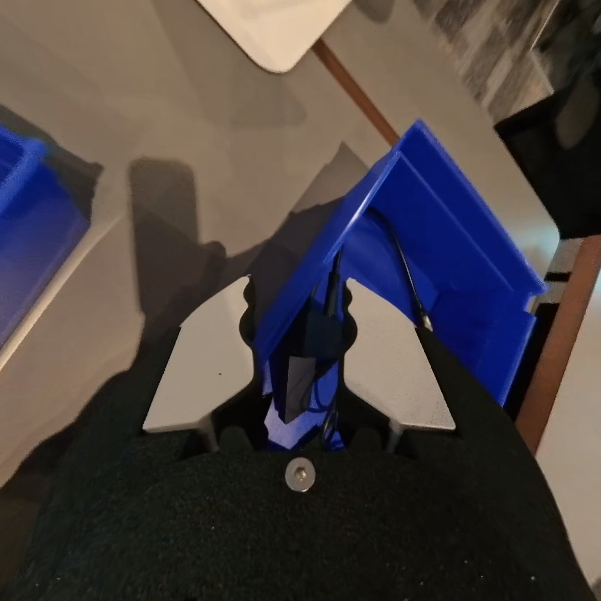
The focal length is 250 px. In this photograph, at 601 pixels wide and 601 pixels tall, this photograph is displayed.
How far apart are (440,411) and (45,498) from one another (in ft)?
0.886

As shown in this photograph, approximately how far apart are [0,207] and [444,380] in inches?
6.75

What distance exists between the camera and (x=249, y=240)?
9.37 inches

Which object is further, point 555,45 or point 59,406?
point 555,45

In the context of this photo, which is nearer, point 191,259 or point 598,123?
point 191,259

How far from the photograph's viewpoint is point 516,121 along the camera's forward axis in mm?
623

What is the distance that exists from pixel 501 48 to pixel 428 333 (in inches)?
95.81

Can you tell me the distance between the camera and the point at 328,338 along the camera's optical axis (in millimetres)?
192

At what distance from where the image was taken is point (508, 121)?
2.108 feet

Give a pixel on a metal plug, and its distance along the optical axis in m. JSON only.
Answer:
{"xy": [423, 315], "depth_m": 0.305}

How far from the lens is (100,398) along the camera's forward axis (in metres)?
0.193

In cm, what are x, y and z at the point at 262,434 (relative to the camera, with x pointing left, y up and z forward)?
(3.7, -12.9, 24.2)

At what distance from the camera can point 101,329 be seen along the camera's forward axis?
0.633 ft

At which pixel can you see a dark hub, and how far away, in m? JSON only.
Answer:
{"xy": [321, 331], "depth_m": 0.183}

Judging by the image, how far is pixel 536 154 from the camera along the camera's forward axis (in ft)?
2.419

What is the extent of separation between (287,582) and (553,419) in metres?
0.464

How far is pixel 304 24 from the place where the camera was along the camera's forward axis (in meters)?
0.255

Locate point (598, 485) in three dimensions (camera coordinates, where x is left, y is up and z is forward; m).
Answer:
(-0.465, -0.289, 0.393)
